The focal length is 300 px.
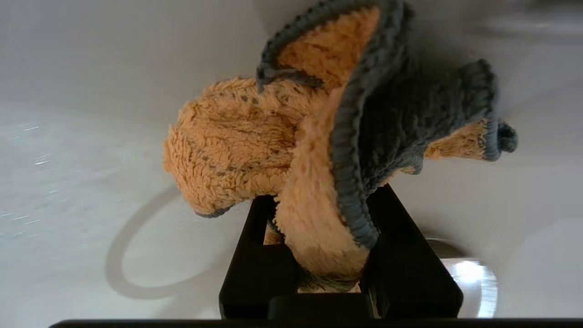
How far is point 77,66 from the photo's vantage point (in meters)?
0.116

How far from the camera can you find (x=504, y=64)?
4.36 inches

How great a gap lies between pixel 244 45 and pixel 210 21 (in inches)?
0.55

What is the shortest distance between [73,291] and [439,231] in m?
0.194

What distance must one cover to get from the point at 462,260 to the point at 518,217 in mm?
37

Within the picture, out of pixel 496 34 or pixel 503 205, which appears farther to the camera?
pixel 503 205

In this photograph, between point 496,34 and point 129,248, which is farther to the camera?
point 129,248

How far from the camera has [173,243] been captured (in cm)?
15.3

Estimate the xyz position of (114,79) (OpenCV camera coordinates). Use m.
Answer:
(-0.073, -0.036, 0.120)

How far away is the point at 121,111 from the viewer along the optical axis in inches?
5.11

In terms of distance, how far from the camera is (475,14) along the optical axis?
3.68 inches

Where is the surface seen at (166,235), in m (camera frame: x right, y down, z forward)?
(-0.065, 0.035, 0.153)

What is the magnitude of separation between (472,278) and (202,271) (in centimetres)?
14.8

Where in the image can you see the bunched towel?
(291, 150)

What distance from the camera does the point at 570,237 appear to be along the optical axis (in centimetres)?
15.7

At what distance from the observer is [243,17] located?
0.098 m

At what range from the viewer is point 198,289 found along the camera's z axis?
15.8cm

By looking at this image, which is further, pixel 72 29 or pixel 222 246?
pixel 222 246
